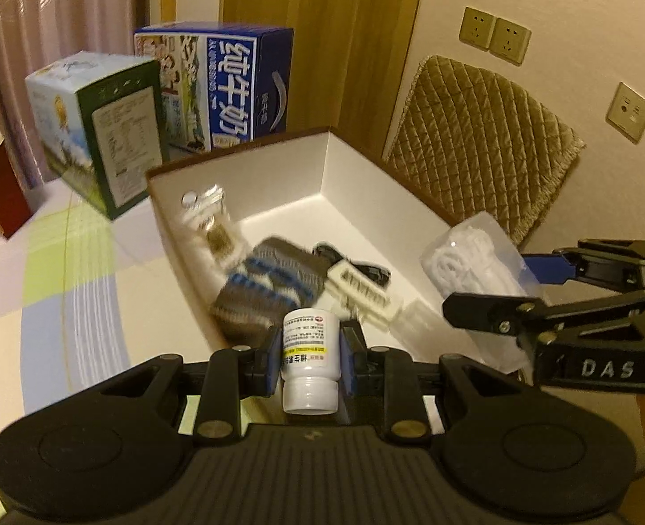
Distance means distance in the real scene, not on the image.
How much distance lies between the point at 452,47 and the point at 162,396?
85.9 cm

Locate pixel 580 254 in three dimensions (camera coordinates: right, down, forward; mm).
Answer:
(159, -4, 160)

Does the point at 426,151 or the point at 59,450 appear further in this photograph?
the point at 426,151

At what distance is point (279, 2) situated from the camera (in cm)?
47.2

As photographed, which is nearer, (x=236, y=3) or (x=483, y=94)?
(x=236, y=3)

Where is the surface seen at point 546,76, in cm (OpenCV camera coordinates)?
(46.3, -37.5, 48.9)

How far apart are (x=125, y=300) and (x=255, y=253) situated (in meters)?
0.164

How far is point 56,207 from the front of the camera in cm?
41.1

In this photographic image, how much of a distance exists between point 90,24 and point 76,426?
1388mm

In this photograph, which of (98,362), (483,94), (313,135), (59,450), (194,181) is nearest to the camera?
(59,450)

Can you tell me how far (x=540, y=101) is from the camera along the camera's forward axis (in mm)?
530

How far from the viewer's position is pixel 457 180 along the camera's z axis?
0.711m

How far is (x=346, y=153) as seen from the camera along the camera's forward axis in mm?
415

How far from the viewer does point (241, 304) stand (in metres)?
0.320

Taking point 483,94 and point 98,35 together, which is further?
point 98,35

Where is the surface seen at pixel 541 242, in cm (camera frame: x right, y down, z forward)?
(51.4, -4.4, 65.9)

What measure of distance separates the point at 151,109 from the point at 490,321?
0.449m

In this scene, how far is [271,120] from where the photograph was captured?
18.64 inches

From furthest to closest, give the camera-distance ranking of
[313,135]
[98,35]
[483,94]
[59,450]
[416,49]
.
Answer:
[98,35] → [416,49] → [483,94] → [313,135] → [59,450]

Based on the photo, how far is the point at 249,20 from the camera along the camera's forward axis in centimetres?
46.7

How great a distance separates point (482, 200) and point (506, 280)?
58.1 centimetres

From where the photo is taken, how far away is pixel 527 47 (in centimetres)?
49.1

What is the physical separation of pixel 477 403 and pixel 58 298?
43.5cm
